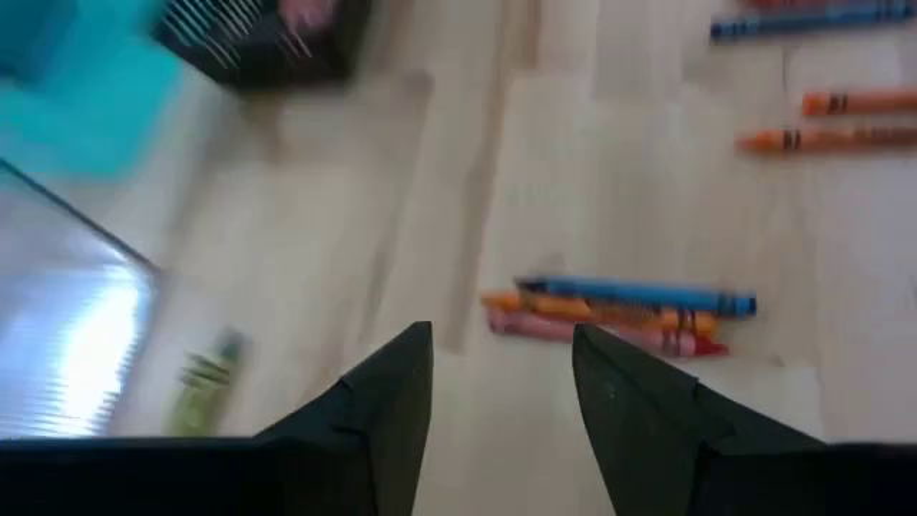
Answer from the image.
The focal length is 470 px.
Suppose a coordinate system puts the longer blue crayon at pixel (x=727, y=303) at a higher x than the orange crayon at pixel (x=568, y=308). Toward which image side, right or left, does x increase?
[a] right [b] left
a
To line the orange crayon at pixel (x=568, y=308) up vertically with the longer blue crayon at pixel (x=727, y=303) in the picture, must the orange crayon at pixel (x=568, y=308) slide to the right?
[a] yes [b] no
a
